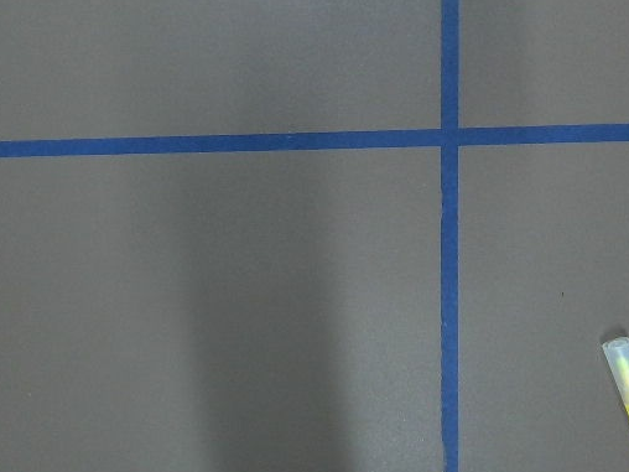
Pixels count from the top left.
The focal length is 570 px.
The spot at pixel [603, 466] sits 13 inches from the camera.
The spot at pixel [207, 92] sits 14 inches from the camera.
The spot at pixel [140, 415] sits 14 inches from the camera.
